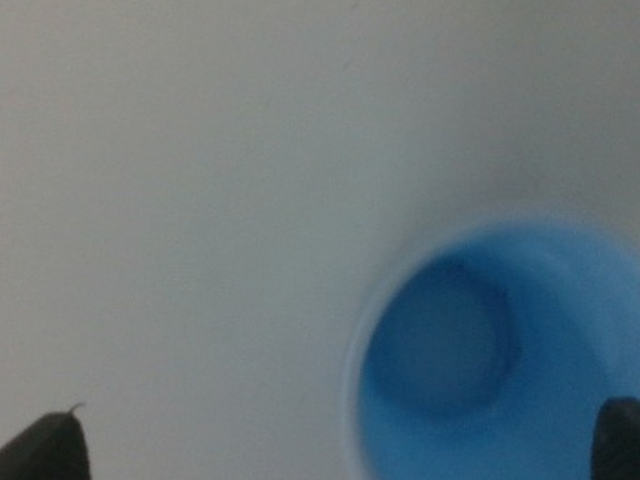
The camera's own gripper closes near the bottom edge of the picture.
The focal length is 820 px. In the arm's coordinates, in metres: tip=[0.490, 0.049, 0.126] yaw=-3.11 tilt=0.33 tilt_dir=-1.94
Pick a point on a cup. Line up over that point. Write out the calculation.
Cup: at (528, 391)
Where the gripper would land: (275, 341)
Offset right in the picture ≈ 0.073 m
Offset up in the picture ≈ -0.017 m
Picture right, in the arm's axes = (cos(yaw), sin(yaw)) = (cos(-3.11), sin(-3.11)) = (-1.000, -0.032)
Picture up, in the arm's axes = (-sin(yaw), cos(yaw)) = (0.032, -1.000)
Move = offset right × picture right + offset up × picture up = 0.073 × (-1.000, -0.032) + (-0.017) × (0.032, -1.000) = (-0.074, 0.015) m
New position = tip + move = (0.490, 0.049) + (-0.074, 0.015) = (0.416, 0.064) m
Length of the move = √((-0.074)² + 0.015²) = 0.076 m
Lined up to begin with (within 0.02 m)? 0.076 ≥ 0.02, so no
